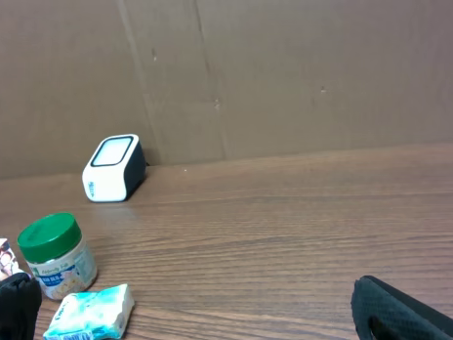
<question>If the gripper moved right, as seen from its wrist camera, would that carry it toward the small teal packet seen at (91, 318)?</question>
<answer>no</answer>
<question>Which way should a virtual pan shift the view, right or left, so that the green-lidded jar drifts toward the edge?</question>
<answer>right</answer>
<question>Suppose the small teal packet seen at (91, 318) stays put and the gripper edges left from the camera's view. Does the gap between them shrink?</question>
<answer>yes</answer>
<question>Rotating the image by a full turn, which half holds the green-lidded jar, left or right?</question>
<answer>left</answer>
